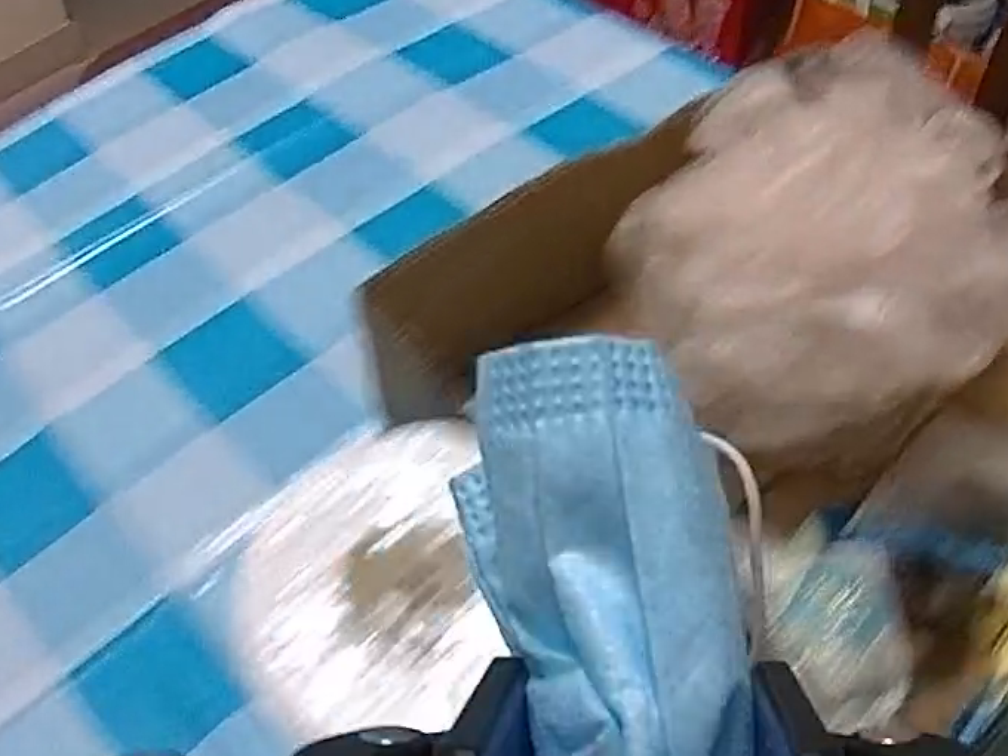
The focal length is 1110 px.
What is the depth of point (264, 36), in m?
0.630
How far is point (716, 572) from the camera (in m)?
0.147
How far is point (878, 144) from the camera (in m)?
0.368
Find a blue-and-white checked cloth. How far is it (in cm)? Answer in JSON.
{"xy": [17, 400], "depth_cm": 44.1}
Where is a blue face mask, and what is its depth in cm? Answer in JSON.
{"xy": [593, 515], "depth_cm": 14.6}
